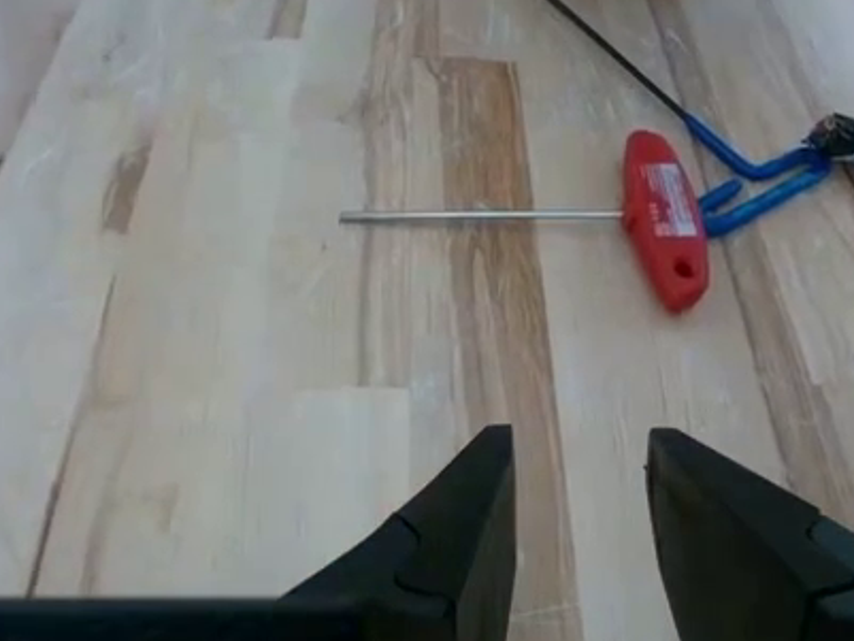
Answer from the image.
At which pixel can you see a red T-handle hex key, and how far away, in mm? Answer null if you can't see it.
661,216, 238 millimetres
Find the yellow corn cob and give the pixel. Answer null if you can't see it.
null
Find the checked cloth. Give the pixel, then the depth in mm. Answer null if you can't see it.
null
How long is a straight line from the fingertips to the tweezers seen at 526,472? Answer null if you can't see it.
null
